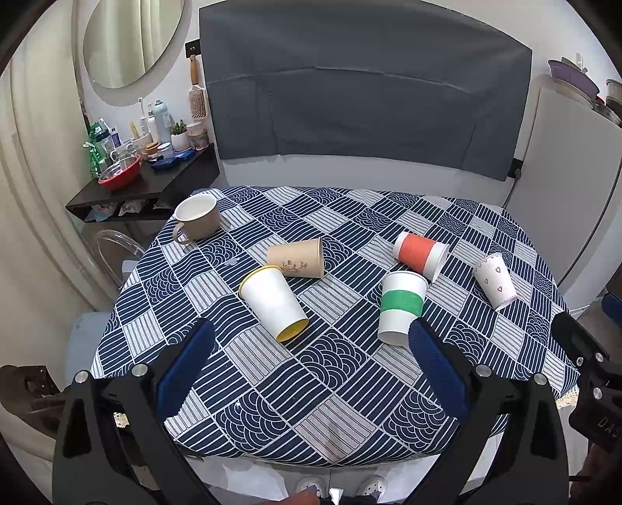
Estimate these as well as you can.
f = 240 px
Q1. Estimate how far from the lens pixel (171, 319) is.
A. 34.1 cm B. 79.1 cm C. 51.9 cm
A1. A.

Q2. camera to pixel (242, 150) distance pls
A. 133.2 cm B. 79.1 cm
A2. B.

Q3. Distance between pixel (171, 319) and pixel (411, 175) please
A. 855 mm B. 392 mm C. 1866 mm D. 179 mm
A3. A.

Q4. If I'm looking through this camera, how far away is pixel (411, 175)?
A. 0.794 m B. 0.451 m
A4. A.

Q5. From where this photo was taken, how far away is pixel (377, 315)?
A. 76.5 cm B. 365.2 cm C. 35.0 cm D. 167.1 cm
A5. C.

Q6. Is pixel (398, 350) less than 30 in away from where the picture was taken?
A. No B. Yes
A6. B.

